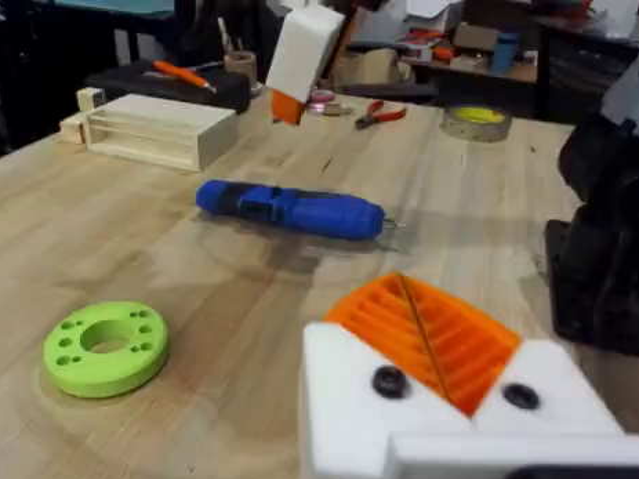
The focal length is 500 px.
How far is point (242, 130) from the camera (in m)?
0.805
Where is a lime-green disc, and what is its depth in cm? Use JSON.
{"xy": [93, 373], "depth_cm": 34.5}
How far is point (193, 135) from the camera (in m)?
0.650
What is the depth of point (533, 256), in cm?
51.7
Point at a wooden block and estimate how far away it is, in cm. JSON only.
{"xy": [169, 133], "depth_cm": 67.5}
